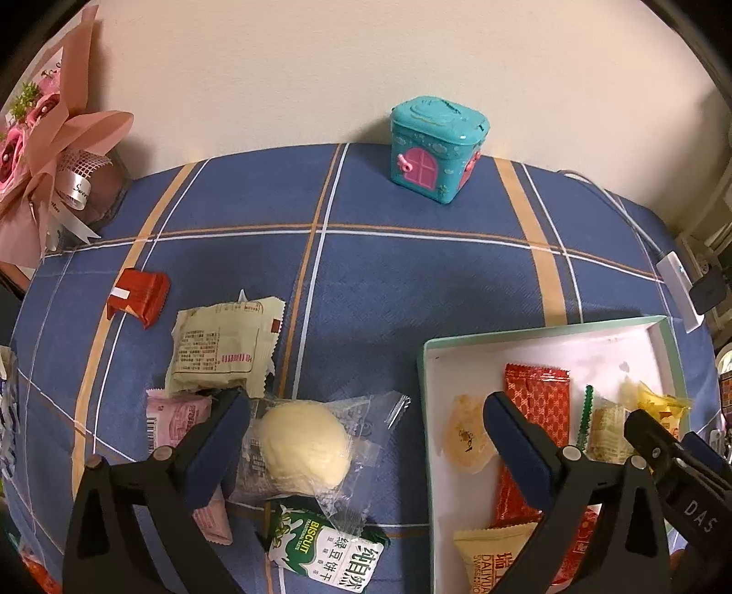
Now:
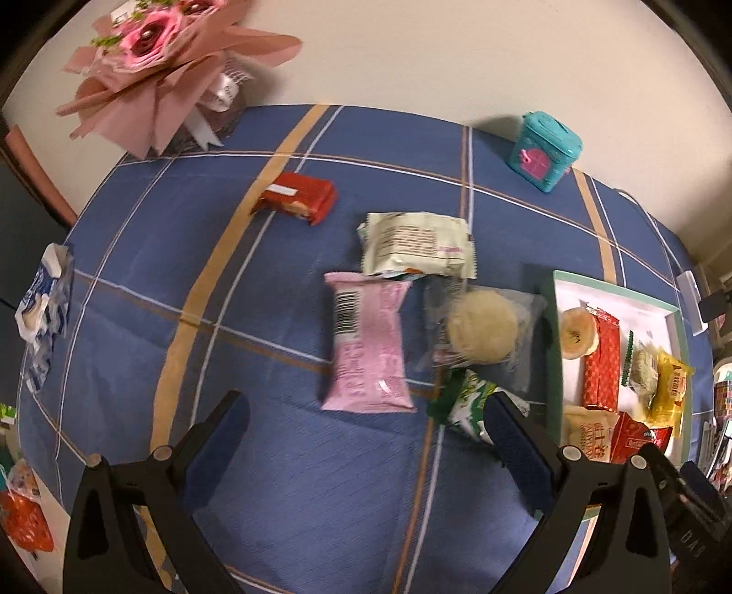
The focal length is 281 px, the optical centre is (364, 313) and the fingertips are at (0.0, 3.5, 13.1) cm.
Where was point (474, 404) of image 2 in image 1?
[289, 546]
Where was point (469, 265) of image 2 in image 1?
[257, 376]
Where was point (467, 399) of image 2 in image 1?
[280, 540]
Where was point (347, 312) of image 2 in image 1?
[150, 441]
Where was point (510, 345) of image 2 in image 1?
[336, 476]
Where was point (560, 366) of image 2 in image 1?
[431, 493]
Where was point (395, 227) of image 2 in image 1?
[184, 334]
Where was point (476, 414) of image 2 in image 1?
[294, 556]
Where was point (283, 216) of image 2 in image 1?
[130, 318]
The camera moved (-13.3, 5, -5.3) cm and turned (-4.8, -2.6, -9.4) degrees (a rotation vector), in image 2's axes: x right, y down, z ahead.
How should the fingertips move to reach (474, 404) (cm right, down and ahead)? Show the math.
Match in image 1: (289, 546)
Lens distortion: too large to triangulate
Depth ≈ 17.9 cm
Right of the camera ≈ 7.6 cm
Down from the camera ≈ 6.3 cm
Offset = (right, down, depth) - fingertips = (7.6, 6.3, 17.9) - (0.0, 3.5, 13.1) = (7.6, 2.8, 4.8) cm
Is that point where the fingertips would close? no
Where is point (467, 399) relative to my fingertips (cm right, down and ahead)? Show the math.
Match in image 1: (280, 540)
Lens distortion: too large to triangulate
Depth ≈ 18.0 cm
Right of the camera ≈ 7.2 cm
Down from the camera ≈ 6.0 cm
Offset = (right, down, depth) - fingertips = (7.2, 6.0, 18.0) - (0.0, 3.5, 13.1) = (7.2, 2.5, 4.9) cm
Is that point where the fingertips would close? no
